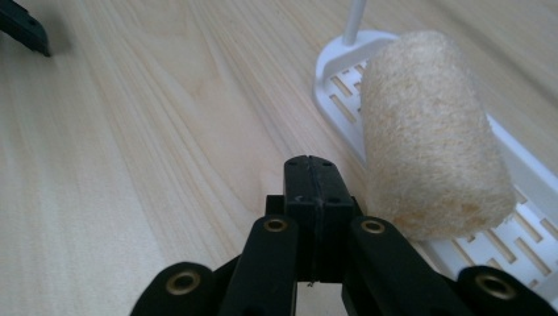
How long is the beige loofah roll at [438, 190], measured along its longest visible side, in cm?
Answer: 8.4 cm.
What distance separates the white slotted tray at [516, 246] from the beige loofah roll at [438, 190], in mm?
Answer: 69 mm.
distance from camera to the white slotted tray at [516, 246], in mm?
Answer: 131 mm.
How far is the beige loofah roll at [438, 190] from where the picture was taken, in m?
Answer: 0.099 m.
